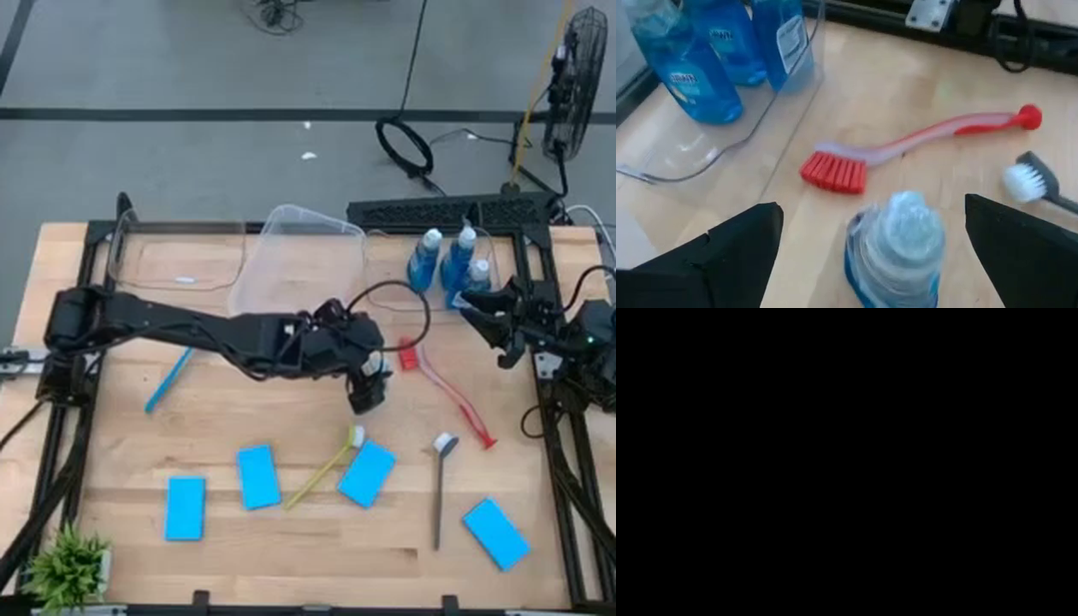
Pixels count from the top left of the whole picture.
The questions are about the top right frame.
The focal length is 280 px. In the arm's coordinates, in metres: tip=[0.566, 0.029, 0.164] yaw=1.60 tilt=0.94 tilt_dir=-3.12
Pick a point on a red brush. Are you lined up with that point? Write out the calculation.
Red brush: at (911, 145)
Going straight down, the gripper lands at: (869, 206)
Gap right in the picture ≈ 0.062 m
Gap up in the picture ≈ 0.131 m
Picture right, in the arm's axes = (cos(yaw), sin(yaw)) = (cos(1.60), sin(1.60)) = (-0.029, 1.000)
Picture up, in the arm's axes = (-sin(yaw), cos(yaw)) = (-1.000, -0.029)
Move = gap right × picture right + gap up × picture up = 0.062 × (-0.029, 1.000) + 0.131 × (-1.000, -0.029) = (-0.133, 0.058) m
Goal = tip + move = (0.566, 0.029) + (-0.133, 0.058) = (0.433, 0.087) m
Length of the move = √((-0.133)² + 0.058²) = 0.145 m
Lined up (within 0.02 m)? 0.145 ≥ 0.02, so no
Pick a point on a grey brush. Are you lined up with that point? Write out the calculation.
Grey brush: at (1031, 181)
Going straight down, the gripper lands at: (869, 206)
Gap right in the picture ≈ 0.158 m
Gap up in the picture ≈ 0.074 m
Picture right, in the arm's axes = (cos(yaw), sin(yaw)) = (cos(1.60), sin(1.60)) = (-0.029, 1.000)
Picture up, in the arm's axes = (-sin(yaw), cos(yaw)) = (-1.000, -0.029)
Move = gap right × picture right + gap up × picture up = 0.158 × (-0.029, 1.000) + 0.074 × (-1.000, -0.029) = (-0.079, 0.156) m
Goal = tip + move = (0.566, 0.029) + (-0.079, 0.156) = (0.487, 0.185) m
Length of the move = √((-0.079)² + 0.156²) = 0.175 m
Lined up (within 0.02 m)? 0.175 ≥ 0.02, so no
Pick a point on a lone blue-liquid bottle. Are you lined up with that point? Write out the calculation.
Lone blue-liquid bottle: at (894, 249)
Going straight down, the gripper lands at: (869, 206)
Gap right in the picture ≈ 0.008 m
Gap up in the picture ≈ -0.017 m
Picture right, in the arm's axes = (cos(yaw), sin(yaw)) = (cos(1.60), sin(1.60)) = (-0.029, 1.000)
Picture up, in the arm's axes = (-sin(yaw), cos(yaw)) = (-1.000, -0.029)
Move = gap right × picture right + gap up × picture up = 0.008 × (-0.029, 1.000) + (-0.017) × (-1.000, -0.029) = (0.017, 0.008) m
Goal = tip + move = (0.566, 0.029) + (0.017, 0.008) = (0.583, 0.037) m
Length of the move = √(0.017² + 0.008²) = 0.019 m
Lined up (within 0.02 m)? 0.019 < 0.02, so yes
